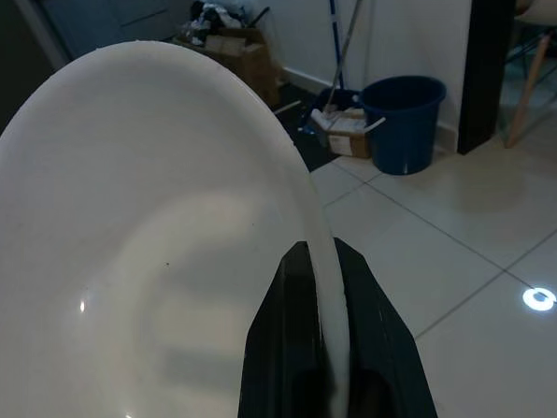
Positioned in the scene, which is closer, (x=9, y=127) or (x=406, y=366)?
(x=406, y=366)

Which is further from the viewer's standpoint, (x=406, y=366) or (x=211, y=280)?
(x=211, y=280)

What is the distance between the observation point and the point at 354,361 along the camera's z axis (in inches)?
2.51

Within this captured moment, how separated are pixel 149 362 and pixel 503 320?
0.96m

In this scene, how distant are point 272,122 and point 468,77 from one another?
1298 millimetres

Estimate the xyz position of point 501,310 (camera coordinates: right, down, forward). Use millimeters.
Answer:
(524, 239, 895)

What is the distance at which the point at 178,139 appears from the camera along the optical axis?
113 mm

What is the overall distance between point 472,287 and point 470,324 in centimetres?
9.9

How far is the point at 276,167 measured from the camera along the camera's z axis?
7.5cm

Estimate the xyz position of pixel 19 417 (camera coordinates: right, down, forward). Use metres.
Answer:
(-0.089, 0.071, 0.130)

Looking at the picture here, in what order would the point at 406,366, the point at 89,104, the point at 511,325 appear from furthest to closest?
the point at 511,325, the point at 89,104, the point at 406,366

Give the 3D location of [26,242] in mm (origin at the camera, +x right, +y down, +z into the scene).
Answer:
(-89, 12, 133)

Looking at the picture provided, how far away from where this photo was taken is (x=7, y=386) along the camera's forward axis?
12.7 centimetres

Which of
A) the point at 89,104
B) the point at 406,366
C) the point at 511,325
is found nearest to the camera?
the point at 406,366

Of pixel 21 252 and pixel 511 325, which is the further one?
pixel 511 325

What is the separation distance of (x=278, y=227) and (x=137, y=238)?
57 mm

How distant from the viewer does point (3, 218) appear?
5.04 inches

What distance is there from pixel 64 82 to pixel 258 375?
0.10 meters

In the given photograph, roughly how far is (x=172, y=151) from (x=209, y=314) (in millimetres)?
53

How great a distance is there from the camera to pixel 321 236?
74 millimetres

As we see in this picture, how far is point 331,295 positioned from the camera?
71mm

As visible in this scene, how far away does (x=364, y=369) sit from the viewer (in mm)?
61

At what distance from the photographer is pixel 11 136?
0.386 ft
